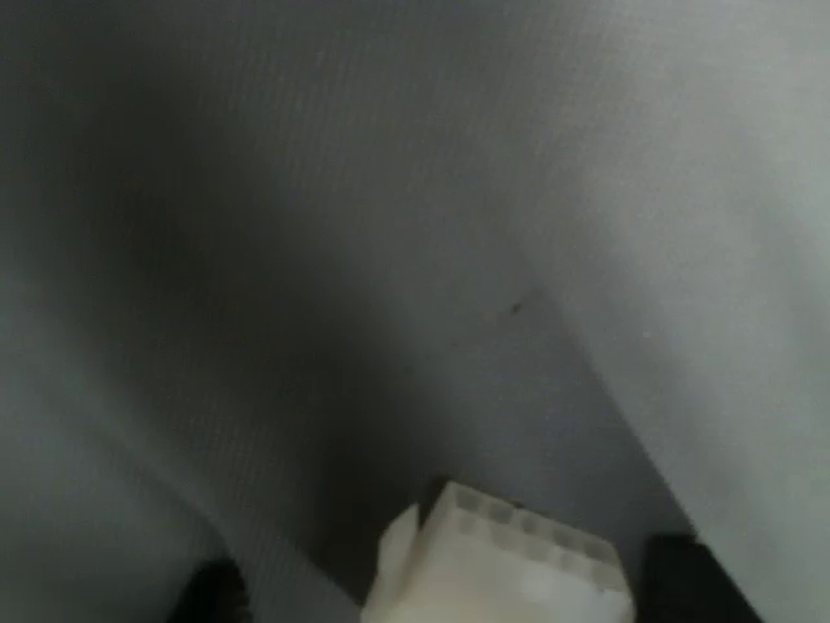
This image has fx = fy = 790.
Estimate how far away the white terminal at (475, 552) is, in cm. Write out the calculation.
Real size ≈ 2.9 cm
Edge pixels: (380, 552), (616, 552)
Apparent size = 616 - 380 = 236 px
Distance = focal length · real size / apparent size = 790 · 2.9 / 236 = 9.7 cm
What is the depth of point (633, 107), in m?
0.078
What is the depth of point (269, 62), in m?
0.076
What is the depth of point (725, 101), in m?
0.078
